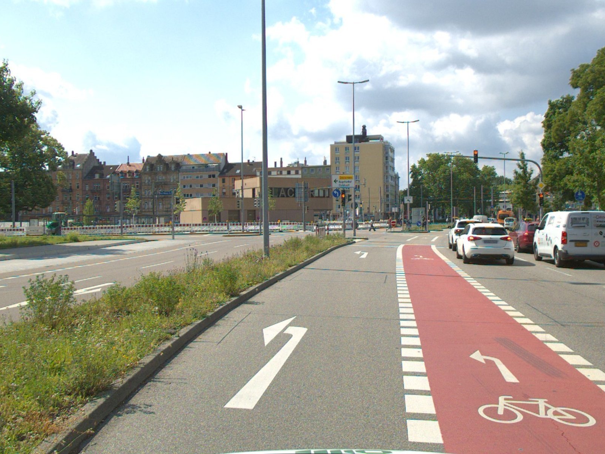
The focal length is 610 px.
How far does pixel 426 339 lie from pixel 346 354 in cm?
150

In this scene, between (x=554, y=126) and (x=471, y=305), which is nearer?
(x=471, y=305)

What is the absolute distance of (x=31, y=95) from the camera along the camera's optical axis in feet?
118

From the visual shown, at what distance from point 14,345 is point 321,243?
84.4 feet

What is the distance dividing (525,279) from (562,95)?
69.3 m

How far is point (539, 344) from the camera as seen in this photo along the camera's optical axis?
305 inches

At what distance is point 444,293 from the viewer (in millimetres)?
13268

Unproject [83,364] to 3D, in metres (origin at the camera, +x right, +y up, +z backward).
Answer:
(-1.79, -1.07, -5.02)

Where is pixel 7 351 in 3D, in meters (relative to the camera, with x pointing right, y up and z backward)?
(-2.96, -1.19, -6.18)

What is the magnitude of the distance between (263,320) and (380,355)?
2708 millimetres

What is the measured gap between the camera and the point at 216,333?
8.28 meters

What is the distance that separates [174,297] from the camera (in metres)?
9.18

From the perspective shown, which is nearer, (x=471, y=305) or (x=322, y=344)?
(x=322, y=344)

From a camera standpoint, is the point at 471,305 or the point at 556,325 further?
the point at 471,305

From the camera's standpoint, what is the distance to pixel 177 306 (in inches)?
371

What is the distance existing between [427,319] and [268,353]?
3.49 metres

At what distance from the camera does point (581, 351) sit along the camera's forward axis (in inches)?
292

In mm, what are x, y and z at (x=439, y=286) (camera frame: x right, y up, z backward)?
(3282, -1352, -14632)

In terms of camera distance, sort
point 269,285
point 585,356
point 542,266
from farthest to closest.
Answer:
point 542,266 → point 269,285 → point 585,356

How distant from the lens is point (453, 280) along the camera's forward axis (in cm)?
1596

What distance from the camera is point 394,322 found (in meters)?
9.40

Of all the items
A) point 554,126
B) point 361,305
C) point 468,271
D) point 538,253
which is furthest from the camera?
point 554,126

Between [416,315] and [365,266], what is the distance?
32.2 feet
